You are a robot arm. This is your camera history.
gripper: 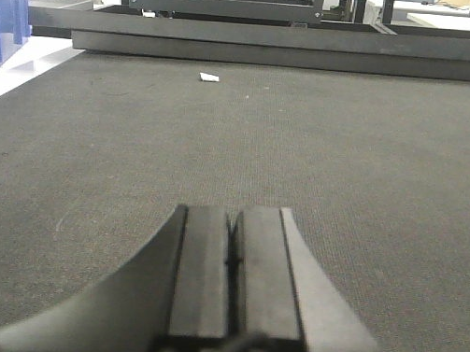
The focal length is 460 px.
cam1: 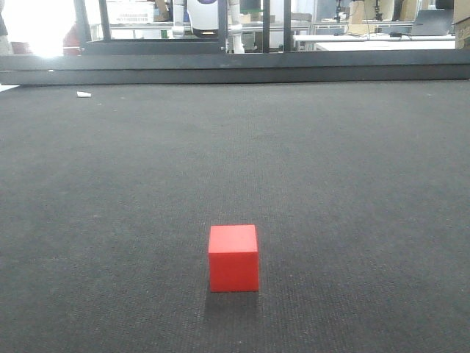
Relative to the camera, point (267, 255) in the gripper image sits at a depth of 3.8 inches.
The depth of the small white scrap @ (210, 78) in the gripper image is 31.5 inches.
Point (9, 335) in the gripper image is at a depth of 2.6 inches.
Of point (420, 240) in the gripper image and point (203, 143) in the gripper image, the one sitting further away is point (203, 143) in the gripper image.
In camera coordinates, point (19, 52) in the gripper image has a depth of 40.1 inches.
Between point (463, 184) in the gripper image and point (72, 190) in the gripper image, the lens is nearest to point (72, 190) in the gripper image.
